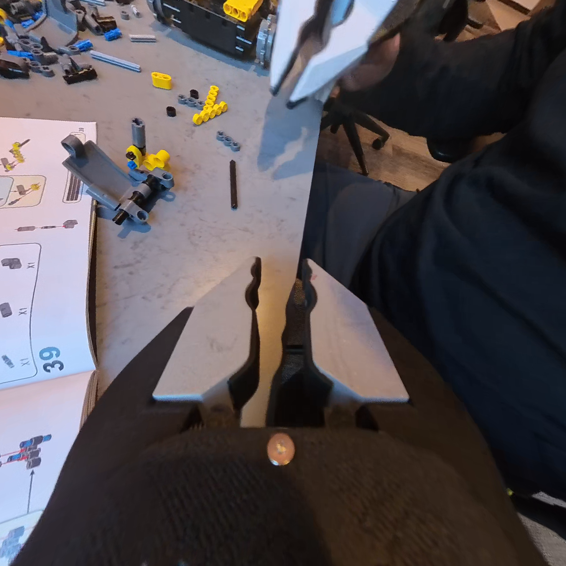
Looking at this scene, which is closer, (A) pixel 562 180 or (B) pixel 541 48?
(A) pixel 562 180

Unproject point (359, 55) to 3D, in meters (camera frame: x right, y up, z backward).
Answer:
(0.051, 0.154, -0.160)

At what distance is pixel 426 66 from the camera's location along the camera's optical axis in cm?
26.2

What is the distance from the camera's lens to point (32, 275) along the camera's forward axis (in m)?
0.119

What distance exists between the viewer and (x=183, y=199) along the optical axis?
0.173 m

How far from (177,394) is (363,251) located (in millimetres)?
293

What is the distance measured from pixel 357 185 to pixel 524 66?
0.657 feet

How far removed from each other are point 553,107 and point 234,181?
0.241 m

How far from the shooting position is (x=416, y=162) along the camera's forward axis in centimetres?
148.2

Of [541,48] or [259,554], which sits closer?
[259,554]

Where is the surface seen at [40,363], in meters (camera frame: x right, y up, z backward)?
(-0.112, -0.037, -0.109)

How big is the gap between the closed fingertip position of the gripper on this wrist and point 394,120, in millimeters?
293

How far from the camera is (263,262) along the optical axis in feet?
0.552

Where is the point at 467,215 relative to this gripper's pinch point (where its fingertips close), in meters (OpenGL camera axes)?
(0.149, 0.039, -0.040)

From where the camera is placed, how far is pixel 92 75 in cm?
19.5

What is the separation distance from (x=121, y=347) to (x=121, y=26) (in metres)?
0.316

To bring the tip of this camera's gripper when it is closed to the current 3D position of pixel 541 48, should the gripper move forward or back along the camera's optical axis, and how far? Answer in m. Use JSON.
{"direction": "forward", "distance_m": 0.092}

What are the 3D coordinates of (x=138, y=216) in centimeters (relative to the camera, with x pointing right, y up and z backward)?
(-9.3, 4.3, -15.3)

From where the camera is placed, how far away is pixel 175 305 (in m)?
0.142

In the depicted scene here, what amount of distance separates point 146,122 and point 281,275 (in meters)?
0.168

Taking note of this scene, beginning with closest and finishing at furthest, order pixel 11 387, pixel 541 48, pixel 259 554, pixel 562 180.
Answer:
pixel 259 554
pixel 11 387
pixel 562 180
pixel 541 48

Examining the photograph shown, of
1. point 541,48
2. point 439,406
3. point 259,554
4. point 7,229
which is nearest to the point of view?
point 259,554

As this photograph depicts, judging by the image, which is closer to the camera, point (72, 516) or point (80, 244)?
point (72, 516)

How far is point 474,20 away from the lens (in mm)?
775

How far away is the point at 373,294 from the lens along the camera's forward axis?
25.2cm

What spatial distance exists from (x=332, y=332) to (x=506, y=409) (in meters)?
0.166

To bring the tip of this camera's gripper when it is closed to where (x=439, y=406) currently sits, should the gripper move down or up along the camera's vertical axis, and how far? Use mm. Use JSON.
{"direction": "down", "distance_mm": 47}
